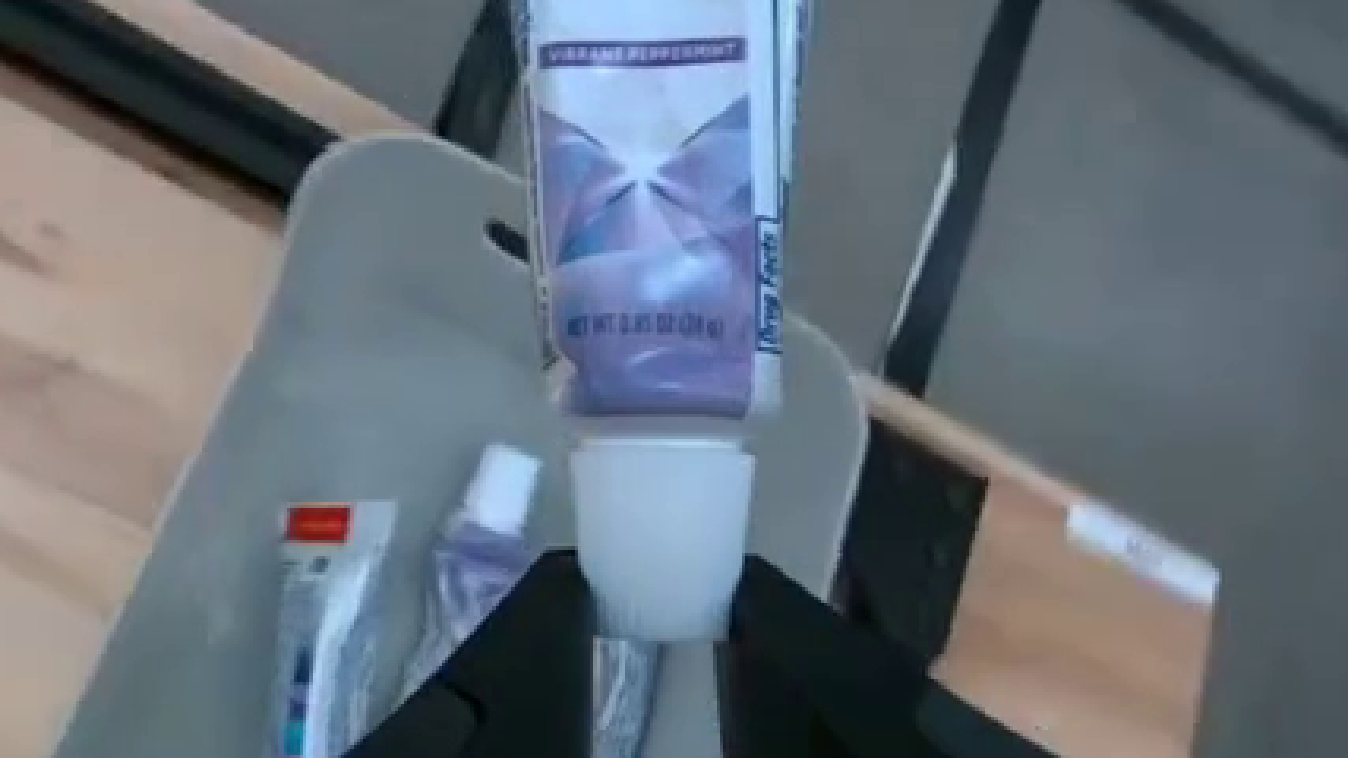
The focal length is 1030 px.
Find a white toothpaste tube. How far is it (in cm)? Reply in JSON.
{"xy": [336, 535], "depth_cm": 25.5}
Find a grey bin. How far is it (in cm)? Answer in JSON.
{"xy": [389, 371], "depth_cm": 28.8}
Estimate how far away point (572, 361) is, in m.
0.09
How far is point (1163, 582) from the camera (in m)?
0.37
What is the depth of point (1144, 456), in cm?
153.4
